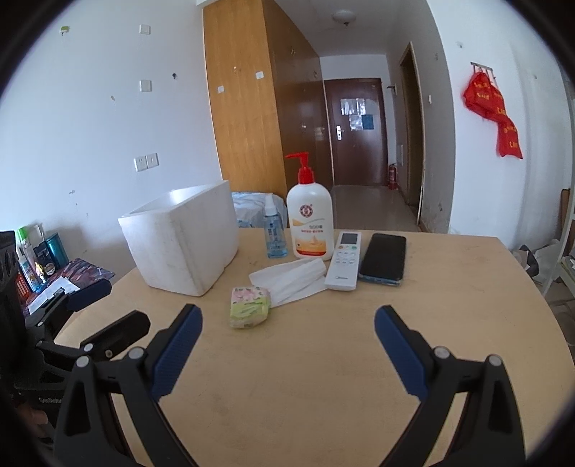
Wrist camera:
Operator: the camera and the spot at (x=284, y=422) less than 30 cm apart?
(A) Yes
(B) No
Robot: (A)
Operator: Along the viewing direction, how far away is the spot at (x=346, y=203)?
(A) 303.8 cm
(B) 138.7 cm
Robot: (A)
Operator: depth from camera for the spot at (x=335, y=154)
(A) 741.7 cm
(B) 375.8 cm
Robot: (B)
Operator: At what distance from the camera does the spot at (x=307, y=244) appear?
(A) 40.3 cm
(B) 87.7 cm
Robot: (A)
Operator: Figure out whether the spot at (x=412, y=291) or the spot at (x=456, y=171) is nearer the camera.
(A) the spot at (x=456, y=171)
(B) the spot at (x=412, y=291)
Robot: (B)
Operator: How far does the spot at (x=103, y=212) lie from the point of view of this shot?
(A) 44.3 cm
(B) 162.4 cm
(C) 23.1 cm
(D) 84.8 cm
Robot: (D)
